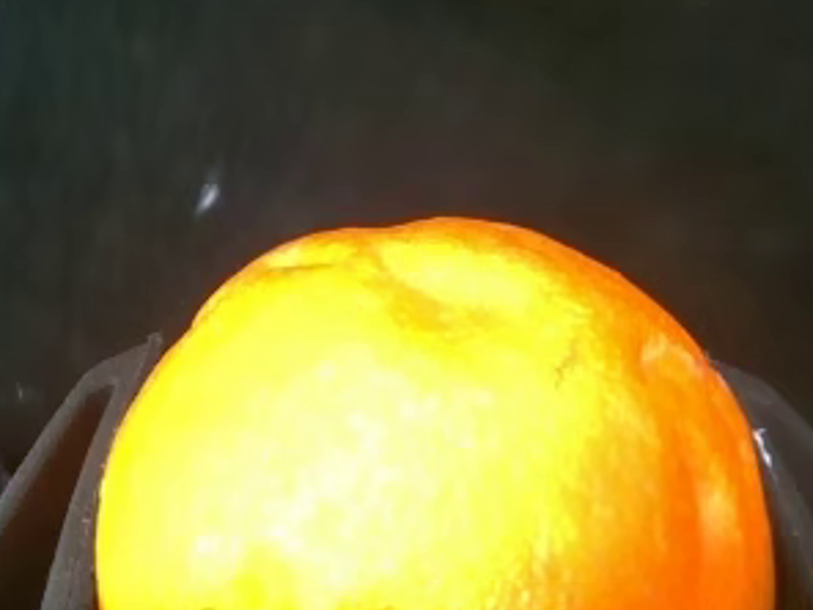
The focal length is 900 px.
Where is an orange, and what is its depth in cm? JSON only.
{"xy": [432, 548], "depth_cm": 6.8}
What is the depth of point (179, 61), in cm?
15.0
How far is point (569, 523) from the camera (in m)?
0.07
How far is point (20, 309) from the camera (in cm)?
16.1
